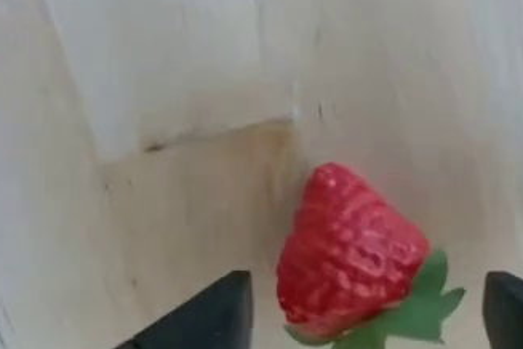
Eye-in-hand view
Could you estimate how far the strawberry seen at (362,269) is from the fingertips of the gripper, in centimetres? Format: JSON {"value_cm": 2}
